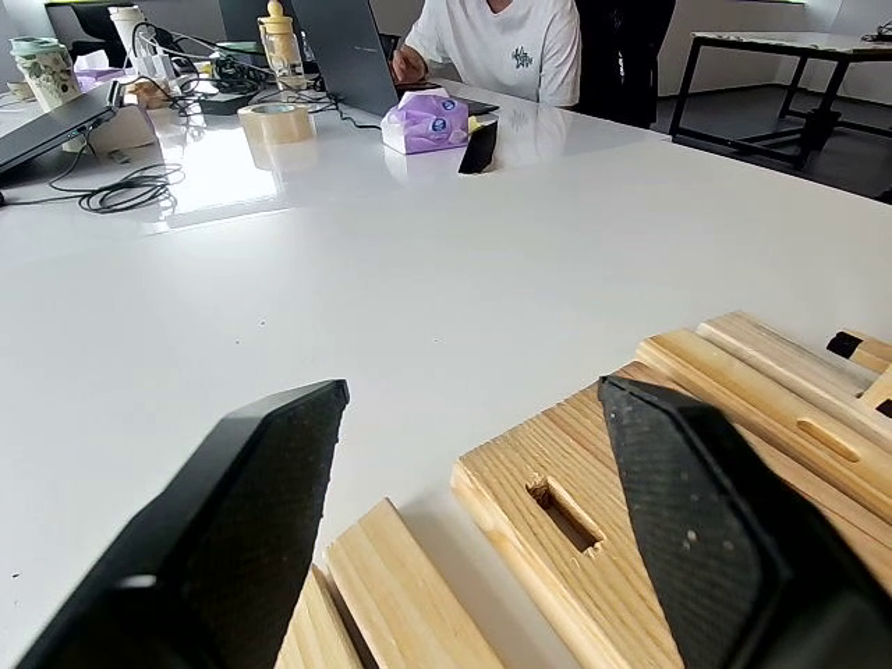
Question: which way does the slotted wooden board at (595, 595) need to move to get to the purple tissue pack? left or right?
Answer: left

Question: To get the purple tissue pack over to the slotted wooden board at (595, 595), would it have to move closer to the camera or farther from the camera?
Answer: closer

Question: To reach the slotted wooden board at (595, 595) in this image, which way should the purple tissue pack go vertically?
Answer: down

